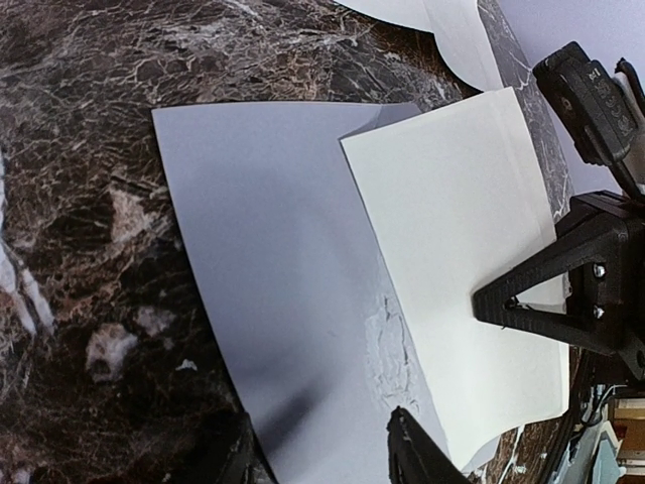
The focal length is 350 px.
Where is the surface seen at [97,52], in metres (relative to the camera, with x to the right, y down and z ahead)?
(-0.068, -0.059, 0.082)

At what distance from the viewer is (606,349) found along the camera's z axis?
11.7 cm

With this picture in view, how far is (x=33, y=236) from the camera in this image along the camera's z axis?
0.224ft

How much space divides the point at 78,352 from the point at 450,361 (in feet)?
0.517

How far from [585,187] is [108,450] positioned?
0.673 meters

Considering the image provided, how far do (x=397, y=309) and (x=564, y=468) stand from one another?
17.81 inches

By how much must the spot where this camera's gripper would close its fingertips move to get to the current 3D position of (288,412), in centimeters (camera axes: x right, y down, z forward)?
(-1.1, 0.2, 1.2)

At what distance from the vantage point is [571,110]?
0.115 metres

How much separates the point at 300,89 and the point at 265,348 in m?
0.098

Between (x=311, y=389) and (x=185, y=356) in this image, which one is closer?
(x=185, y=356)

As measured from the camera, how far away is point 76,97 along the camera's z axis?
0.255 feet

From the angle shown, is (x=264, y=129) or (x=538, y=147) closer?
(x=264, y=129)

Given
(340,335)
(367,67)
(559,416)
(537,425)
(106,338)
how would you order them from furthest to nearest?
(559,416) > (537,425) > (367,67) > (340,335) > (106,338)

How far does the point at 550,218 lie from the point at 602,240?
28mm

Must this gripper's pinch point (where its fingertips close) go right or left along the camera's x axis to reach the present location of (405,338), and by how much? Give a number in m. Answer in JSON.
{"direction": "right", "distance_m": 0.038}

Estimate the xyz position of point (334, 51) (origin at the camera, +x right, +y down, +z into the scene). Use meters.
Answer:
(0.009, -0.089, 0.145)

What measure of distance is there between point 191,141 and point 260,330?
0.203 ft

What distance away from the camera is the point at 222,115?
0.350ft

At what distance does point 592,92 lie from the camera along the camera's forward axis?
0.099 metres

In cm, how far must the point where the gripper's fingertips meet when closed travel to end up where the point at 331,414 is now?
2.4

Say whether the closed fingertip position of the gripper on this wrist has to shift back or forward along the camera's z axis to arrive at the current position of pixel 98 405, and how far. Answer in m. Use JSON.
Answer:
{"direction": "back", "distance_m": 0.021}

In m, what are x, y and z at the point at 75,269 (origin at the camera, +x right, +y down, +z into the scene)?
(-0.062, 0.007, 0.074)

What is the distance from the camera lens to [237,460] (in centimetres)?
7.1

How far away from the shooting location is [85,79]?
0.080m

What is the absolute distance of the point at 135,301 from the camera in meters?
0.083

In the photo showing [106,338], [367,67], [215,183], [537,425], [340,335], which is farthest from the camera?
[537,425]

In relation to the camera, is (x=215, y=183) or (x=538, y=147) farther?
(x=538, y=147)
